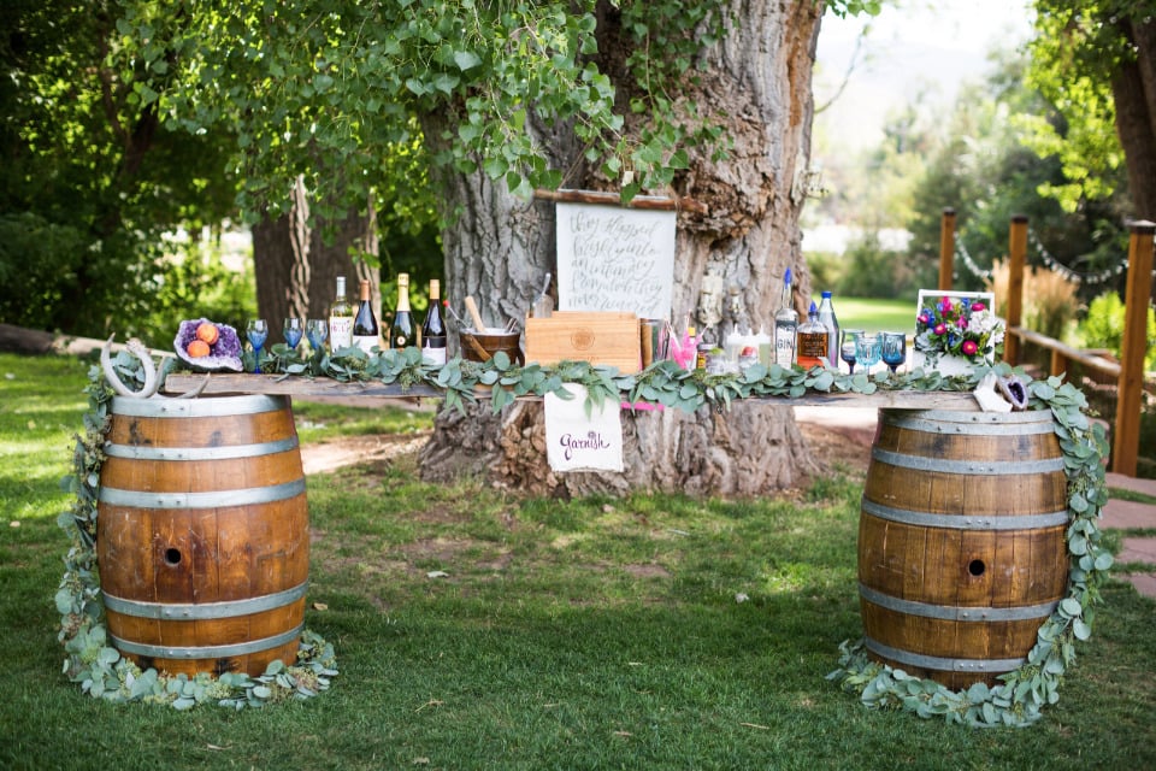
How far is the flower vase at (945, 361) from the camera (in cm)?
378.9
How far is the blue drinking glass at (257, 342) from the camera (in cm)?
378.5
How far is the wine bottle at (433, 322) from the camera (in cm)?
403.9
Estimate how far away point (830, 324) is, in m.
3.93
